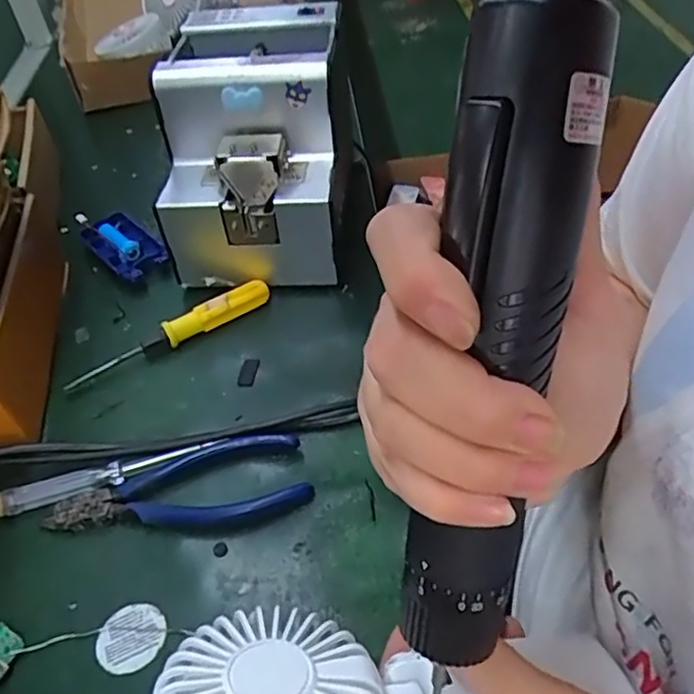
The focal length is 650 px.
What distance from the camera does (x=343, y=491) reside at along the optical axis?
1.203 ft

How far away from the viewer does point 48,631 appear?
0.331 meters

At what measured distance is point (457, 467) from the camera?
0.182m

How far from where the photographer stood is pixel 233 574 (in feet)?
1.131

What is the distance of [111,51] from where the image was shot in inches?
29.32

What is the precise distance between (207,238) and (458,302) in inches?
12.85

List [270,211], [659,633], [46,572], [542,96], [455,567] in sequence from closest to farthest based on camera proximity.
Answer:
[542,96] < [455,567] < [659,633] < [46,572] < [270,211]

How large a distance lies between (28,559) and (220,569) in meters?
0.110

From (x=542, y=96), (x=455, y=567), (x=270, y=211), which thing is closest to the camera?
(x=542, y=96)

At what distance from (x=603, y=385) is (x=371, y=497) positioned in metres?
0.186

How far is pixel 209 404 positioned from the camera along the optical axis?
42.2 cm

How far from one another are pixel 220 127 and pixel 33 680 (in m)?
0.357

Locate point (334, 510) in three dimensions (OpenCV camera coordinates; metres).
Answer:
(-0.007, 0.090, 0.360)

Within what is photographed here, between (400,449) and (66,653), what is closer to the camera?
(400,449)

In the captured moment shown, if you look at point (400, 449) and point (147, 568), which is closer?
point (400, 449)

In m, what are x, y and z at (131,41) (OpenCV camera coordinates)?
(-0.253, -0.358, 0.743)

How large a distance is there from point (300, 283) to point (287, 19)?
206 millimetres

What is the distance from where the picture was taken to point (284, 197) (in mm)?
436

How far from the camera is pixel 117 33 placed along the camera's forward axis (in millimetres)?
741

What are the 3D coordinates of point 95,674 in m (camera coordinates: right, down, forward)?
(-0.121, 0.158, 0.311)

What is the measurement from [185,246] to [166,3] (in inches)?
21.79

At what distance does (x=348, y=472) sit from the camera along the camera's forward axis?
0.385 meters

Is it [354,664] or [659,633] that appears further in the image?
[659,633]
